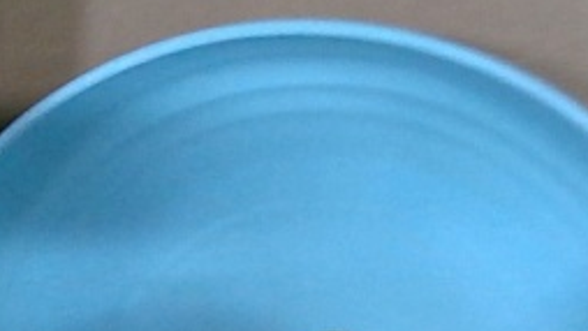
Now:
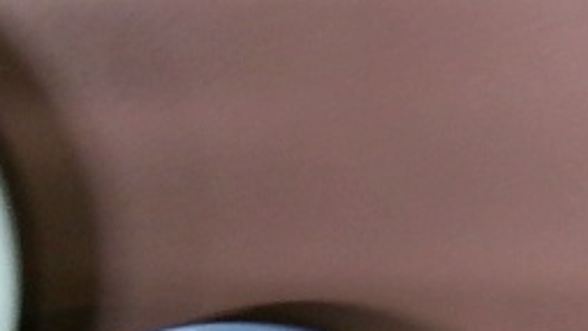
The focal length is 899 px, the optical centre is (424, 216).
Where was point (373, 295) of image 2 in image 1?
[484, 23]
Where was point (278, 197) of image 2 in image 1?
out of view
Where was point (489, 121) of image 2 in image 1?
out of view
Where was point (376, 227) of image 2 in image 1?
out of view
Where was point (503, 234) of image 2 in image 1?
out of view
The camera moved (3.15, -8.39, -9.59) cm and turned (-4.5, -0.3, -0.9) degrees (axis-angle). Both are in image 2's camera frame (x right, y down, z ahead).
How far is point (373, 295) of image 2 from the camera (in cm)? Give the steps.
In image 1: (484, 23)
Lens distortion: small
Corrected for the turn = (484, 23) rotated by (4.5, 0.3, 0.9) degrees = (494, -51)
Parallax in y = -51 − 295 = -346 px
Pixels from centre = -51 − 216 = -267 px
Depth = (focal length × move down − pixels from centre × move ahead) ÷ parallax = (899 × (-8.39) − (-267) × (-9.59)) ÷ (-346) = (-7542.61 − 2560.53) ÷ (-346) = -10103.14 ÷ (-346) = 29.2 cm
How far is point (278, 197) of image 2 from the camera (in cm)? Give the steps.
In image 1: out of view, so can't triangulate
Depth ≈ 28.6 cm
